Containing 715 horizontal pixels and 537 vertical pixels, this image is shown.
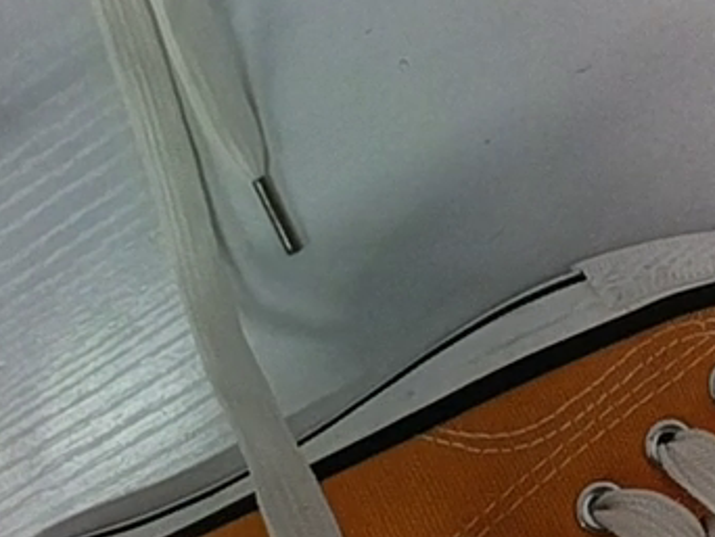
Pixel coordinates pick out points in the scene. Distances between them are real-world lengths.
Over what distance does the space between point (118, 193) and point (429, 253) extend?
0.069 m

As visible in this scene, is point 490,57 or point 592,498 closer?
point 592,498

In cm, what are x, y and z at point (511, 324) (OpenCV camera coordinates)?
(3.1, 1.2, 14.3)

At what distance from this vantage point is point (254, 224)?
15.2 cm

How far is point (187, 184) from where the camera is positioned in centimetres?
14.9

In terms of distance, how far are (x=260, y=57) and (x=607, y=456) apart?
0.106 m

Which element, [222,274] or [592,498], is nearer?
[592,498]

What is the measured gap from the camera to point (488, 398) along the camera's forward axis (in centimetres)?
13.2

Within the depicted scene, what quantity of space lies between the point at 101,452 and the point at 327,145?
0.087 metres

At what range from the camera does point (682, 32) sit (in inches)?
6.04

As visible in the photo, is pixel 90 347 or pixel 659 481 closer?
pixel 659 481

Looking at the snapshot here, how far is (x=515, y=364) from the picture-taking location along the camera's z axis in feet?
0.440

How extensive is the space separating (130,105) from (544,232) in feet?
0.311

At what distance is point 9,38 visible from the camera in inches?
5.63

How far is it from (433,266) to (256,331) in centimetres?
4.1

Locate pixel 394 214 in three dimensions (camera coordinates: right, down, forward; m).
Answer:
(0.008, -0.012, 0.154)

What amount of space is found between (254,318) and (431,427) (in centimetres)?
4.7

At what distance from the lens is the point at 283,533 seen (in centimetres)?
11.9

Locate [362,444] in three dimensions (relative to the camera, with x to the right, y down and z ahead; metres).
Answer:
(0.001, 0.034, 0.135)

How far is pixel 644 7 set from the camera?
5.99 inches

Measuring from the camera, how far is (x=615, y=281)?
136mm
